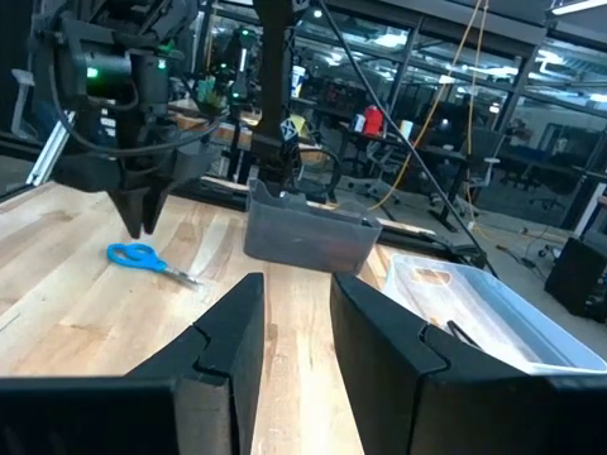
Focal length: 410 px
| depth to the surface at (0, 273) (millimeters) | 384 |
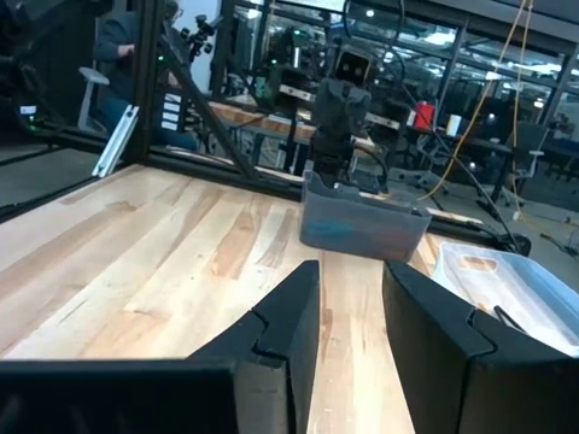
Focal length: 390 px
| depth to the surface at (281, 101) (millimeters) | 540 |
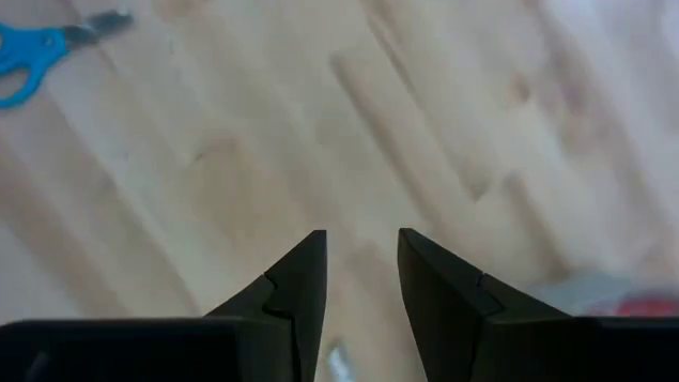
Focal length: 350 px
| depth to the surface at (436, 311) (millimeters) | 82 |
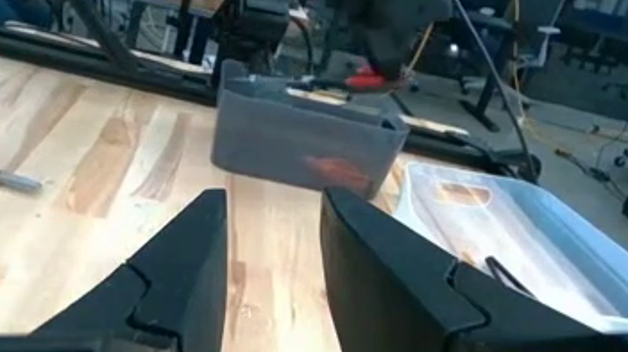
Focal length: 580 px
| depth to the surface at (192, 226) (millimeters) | 89 |
